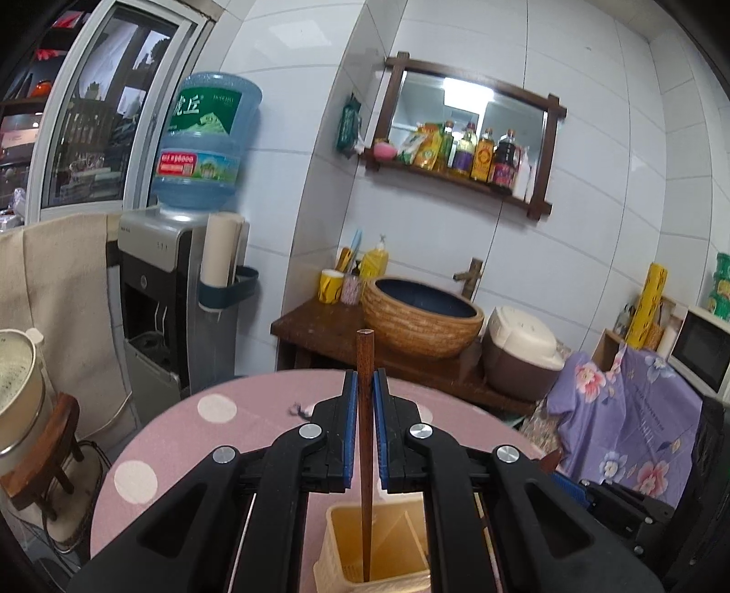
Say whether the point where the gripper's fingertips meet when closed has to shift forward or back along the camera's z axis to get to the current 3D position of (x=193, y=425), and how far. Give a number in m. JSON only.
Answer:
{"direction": "forward", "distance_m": 0.220}

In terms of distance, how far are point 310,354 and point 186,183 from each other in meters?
0.575

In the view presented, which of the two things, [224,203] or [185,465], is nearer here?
[185,465]

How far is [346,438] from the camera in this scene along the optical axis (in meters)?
0.076

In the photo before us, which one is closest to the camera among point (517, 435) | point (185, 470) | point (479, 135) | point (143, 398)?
point (185, 470)

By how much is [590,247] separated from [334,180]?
1063 mm

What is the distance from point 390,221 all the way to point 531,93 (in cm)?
84.4

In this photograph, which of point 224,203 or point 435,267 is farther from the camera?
point 435,267

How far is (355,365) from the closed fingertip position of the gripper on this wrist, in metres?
0.603

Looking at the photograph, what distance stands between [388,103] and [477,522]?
120.8 centimetres

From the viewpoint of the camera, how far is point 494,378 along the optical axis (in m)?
0.664

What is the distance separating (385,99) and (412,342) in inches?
36.85

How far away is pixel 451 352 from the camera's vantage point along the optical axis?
29.37 inches

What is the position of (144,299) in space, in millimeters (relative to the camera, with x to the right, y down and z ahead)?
(-667, -19, 651)

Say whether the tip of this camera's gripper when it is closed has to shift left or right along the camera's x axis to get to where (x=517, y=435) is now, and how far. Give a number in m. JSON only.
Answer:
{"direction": "right", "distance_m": 0.335}

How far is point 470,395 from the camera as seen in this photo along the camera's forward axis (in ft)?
2.183

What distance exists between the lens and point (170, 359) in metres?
0.628

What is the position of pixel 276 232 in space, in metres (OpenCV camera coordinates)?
(-0.254, -0.209, 0.755)

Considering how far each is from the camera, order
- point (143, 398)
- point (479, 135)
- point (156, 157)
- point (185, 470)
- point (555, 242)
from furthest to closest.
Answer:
point (555, 242) > point (479, 135) > point (143, 398) > point (156, 157) > point (185, 470)

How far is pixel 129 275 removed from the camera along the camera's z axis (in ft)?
1.925

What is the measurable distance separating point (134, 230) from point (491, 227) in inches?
46.57

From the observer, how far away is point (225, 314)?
0.784 meters

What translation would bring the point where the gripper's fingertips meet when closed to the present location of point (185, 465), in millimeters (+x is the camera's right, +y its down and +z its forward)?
(-247, 183, 148)

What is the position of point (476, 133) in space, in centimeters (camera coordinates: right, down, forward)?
(41.1, -64.0, 84.0)

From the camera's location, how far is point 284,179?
2.317 ft

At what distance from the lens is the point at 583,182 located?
811 millimetres

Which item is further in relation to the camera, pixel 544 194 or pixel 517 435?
pixel 544 194
